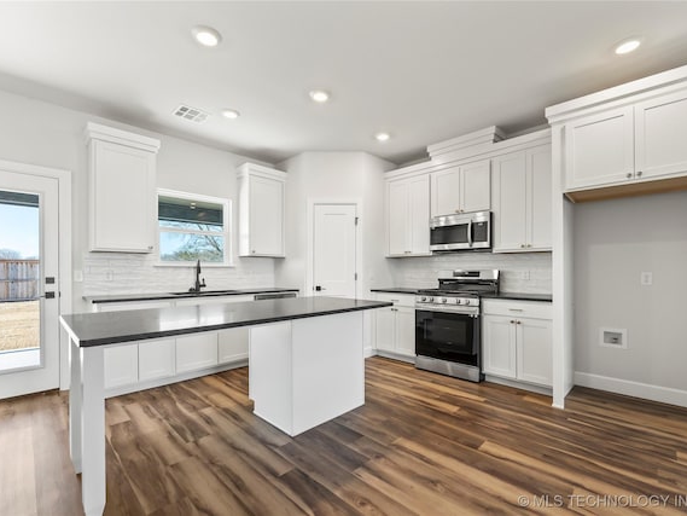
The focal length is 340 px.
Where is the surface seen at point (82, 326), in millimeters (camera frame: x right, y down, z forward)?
(-1294, 342, 1713)

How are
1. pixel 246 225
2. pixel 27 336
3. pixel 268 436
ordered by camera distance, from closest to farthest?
pixel 268 436 < pixel 27 336 < pixel 246 225

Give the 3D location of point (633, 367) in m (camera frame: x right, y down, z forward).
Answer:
(2.70, 1.02, 3.06)

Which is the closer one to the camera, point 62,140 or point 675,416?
point 675,416

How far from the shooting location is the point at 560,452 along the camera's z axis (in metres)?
2.14

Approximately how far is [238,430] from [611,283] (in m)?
3.60

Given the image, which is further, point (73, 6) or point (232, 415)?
point (232, 415)

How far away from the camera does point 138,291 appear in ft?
12.6

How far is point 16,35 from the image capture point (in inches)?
94.4

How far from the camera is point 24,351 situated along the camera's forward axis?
10.5 ft

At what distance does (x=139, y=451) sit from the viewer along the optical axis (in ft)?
7.42

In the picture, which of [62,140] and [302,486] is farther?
[62,140]

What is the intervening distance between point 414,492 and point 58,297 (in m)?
3.61

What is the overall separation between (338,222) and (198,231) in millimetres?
1840

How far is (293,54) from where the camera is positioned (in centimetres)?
259

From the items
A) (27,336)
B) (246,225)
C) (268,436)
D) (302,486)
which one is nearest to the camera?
(302,486)

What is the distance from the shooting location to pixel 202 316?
208 centimetres

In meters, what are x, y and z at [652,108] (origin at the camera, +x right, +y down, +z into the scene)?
(2.33, -1.13, 2.47)

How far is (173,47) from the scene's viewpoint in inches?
98.6

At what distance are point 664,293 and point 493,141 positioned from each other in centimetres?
220

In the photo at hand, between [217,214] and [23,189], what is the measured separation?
1.91 meters

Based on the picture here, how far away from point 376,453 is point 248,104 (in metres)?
3.25

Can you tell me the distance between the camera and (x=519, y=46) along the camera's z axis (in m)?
2.43
